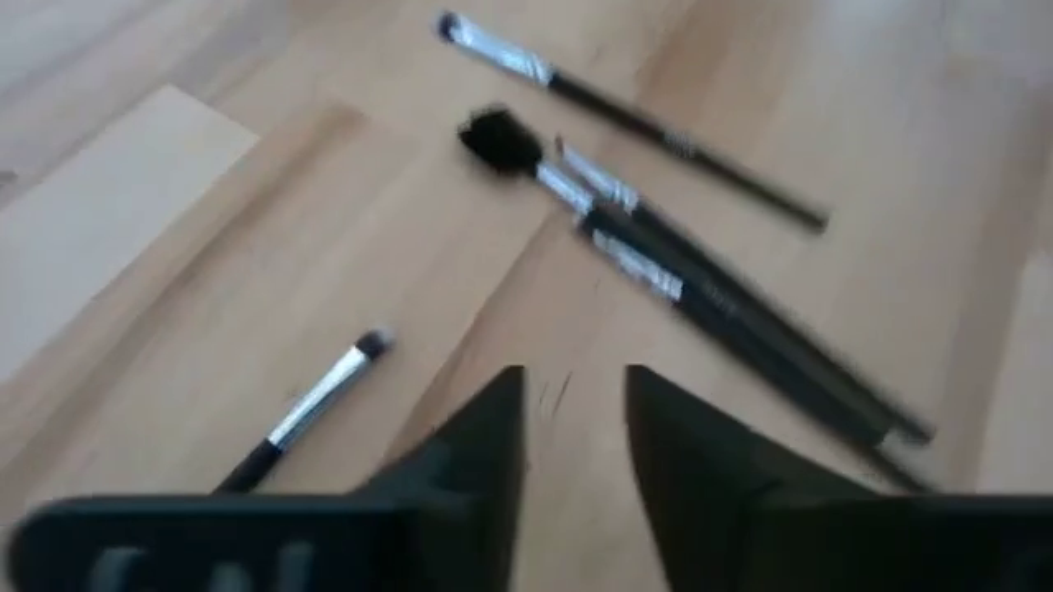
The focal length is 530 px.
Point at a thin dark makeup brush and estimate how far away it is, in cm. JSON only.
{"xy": [834, 372], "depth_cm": 16.0}
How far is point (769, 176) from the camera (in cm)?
18.8
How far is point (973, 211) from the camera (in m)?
0.191
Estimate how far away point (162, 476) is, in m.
0.133
